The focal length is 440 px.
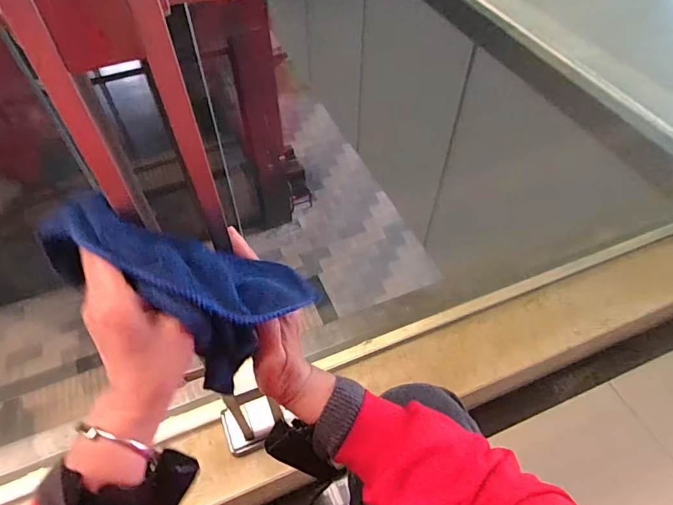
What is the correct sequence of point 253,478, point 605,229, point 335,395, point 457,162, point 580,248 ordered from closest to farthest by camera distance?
point 335,395 → point 253,478 → point 605,229 → point 580,248 → point 457,162

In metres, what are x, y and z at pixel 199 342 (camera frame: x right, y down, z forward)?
(-0.104, 0.068, 0.327)

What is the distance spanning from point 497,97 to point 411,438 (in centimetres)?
151.9

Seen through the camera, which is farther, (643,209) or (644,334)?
(643,209)

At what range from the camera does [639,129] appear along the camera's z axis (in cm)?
124.0

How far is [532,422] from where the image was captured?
110.2cm

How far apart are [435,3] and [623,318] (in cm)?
153.5

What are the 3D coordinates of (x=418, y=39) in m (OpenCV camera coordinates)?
(0.372, -0.974, 2.080)

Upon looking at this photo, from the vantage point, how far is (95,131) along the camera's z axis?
9.83 inches

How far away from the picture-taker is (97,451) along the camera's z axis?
282 mm

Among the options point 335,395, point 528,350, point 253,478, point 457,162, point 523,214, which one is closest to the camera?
point 335,395

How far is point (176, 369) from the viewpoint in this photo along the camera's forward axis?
31.0 centimetres

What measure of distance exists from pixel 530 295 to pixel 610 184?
54.2cm

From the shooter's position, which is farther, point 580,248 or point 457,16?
point 457,16

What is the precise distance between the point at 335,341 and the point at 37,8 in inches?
27.67

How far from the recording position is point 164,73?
0.792 feet

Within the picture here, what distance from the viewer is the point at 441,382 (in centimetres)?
79.9

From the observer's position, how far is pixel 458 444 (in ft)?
1.24

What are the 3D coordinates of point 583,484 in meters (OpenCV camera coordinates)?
(0.561, 0.531, 1.017)

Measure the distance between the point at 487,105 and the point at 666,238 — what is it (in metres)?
0.87

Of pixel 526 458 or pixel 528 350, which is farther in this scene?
pixel 526 458

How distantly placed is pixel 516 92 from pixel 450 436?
1.43 metres

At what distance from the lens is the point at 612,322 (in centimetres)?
89.4
